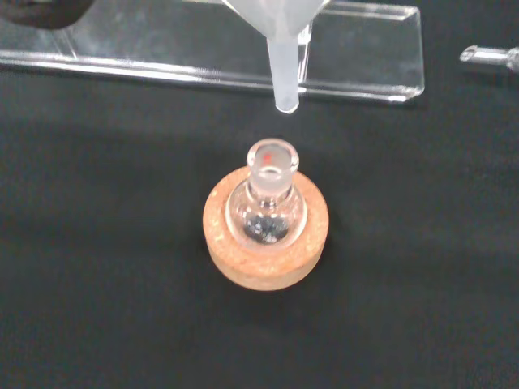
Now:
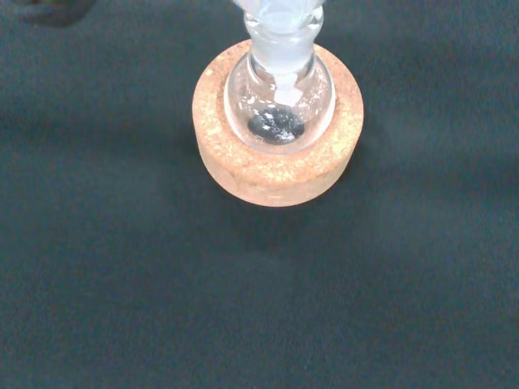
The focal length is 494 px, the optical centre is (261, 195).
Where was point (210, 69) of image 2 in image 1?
[215, 191]
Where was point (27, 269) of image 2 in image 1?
[81, 345]
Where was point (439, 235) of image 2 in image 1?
[390, 310]
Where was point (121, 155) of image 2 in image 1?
[149, 253]
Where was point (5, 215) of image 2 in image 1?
[64, 303]
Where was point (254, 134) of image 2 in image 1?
[248, 238]
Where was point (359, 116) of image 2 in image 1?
[325, 223]
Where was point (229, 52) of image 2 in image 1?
[228, 177]
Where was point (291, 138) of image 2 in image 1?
[275, 240]
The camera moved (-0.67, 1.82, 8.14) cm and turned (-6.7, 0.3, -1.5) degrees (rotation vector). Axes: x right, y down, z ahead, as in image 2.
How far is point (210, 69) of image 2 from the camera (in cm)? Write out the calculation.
In image 1: (215, 191)
Lens distortion: small
With the camera's turn undone = (215, 191) rotated by (6.7, -0.3, 1.5) degrees = (213, 132)
Disparity in y = 132 - 69 = 63 px
Pixels from centre = 132 - 195 = -63 px
Depth = (focal length * move down - pixels from centre * move ahead) / disparity = (494 * 1.82 - (-63) * 8.14) / 63 = (899.08 - (-512.82)) / 63 = 1411.9 / 63 = 22.4 cm
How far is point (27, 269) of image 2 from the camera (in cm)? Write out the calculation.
In image 1: (81, 345)
Lens distortion: small
With the camera's turn undone = (81, 345) rotated by (6.7, -0.3, 1.5) degrees = (80, 279)
Disparity in x = 80 - 27 = 53 px
Pixels from centre = 80 - 261 = -181 px
Depth = (focal length * move right - pixels from centre * move ahead) / disparity = (494 * (-0.67) - (-181) * 8.14) / 53 = (-330.98 - (-1473.34)) / 53 = 1142.36 / 53 = 21.6 cm
